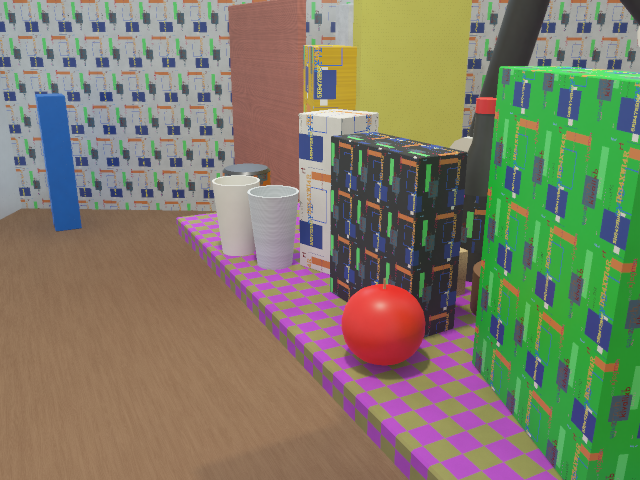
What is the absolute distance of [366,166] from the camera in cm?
64.6

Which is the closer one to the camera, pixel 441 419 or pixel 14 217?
pixel 441 419

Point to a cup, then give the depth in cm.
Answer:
(235, 213), 85.4 cm

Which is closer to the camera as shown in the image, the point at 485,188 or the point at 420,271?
the point at 420,271

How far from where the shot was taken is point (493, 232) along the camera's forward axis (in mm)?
529

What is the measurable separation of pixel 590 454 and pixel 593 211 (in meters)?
0.161

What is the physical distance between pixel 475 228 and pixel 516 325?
0.286 m

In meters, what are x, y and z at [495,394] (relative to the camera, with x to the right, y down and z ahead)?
(0.157, 0.138, 0.541)

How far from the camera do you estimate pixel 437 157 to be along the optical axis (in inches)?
22.91

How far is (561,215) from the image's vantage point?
1.380ft

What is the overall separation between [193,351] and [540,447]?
1.932 meters

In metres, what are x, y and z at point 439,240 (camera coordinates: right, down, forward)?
(0.121, 0.001, 0.614)

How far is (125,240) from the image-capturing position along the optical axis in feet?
11.501

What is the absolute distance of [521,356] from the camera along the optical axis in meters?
0.489

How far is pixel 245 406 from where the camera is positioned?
193.1 cm

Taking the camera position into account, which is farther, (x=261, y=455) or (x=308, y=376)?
(x=308, y=376)

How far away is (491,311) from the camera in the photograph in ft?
1.775

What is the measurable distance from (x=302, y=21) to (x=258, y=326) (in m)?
1.228
